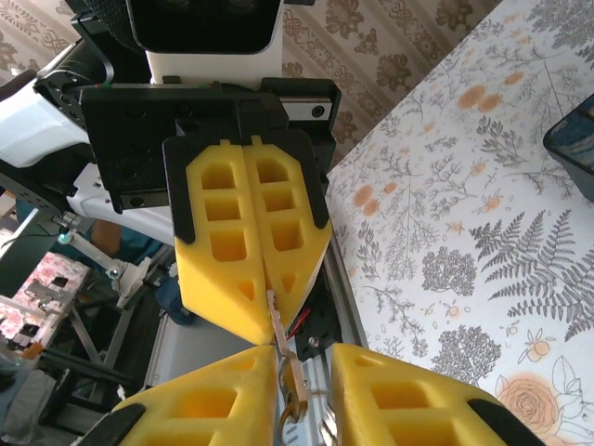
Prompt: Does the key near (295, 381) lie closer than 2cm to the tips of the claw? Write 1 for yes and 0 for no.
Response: 1

